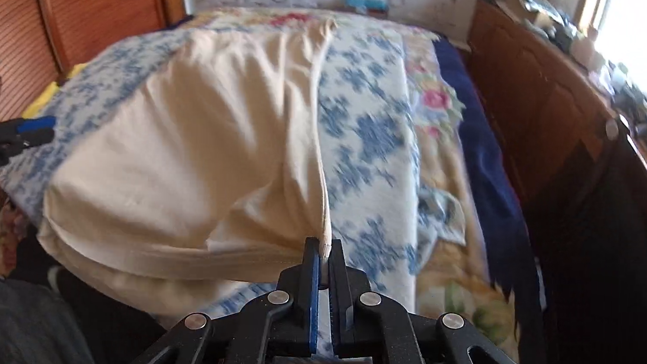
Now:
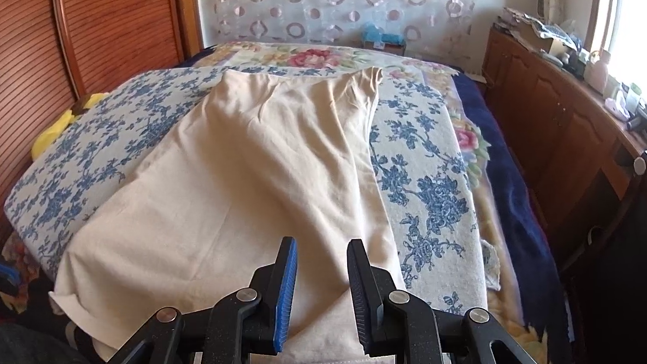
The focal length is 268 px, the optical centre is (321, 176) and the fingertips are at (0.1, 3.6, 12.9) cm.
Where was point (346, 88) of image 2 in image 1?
[298, 38]
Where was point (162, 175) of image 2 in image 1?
[132, 122]
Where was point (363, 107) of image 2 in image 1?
[311, 54]
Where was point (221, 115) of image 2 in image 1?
[184, 68]
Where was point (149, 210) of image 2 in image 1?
[120, 154]
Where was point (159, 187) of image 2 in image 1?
[130, 133]
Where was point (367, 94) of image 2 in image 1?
[316, 42]
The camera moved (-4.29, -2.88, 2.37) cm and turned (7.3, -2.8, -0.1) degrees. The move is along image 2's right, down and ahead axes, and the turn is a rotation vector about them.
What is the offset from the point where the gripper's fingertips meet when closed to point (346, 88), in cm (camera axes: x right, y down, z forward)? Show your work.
Match in image 1: (298, 38)
Lens distortion: too large to triangulate
Estimated depth ≈ 30.8 cm
Right of the camera ≈ 3.1 cm
Down from the camera ≈ -10.6 cm
Offset = (right, down, depth) - fingertips = (3.1, -10.6, 30.8) - (0.1, 3.6, 12.9) = (3.0, -14.2, 17.9) cm
If I closed now, would that point be between the fingertips? no
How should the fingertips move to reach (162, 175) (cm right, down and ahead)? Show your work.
Match in image 1: (132, 122)
Lens distortion: too large to triangulate
Estimated depth ≈ 22.0 cm
Right of the camera ≈ -14.9 cm
Down from the camera ≈ -0.1 cm
Offset = (right, down, depth) - fingertips = (-14.9, -0.1, 22.0) - (0.1, 3.6, 12.9) = (-15.0, -3.7, 9.1) cm
If I closed now, would that point be between the fingertips? no
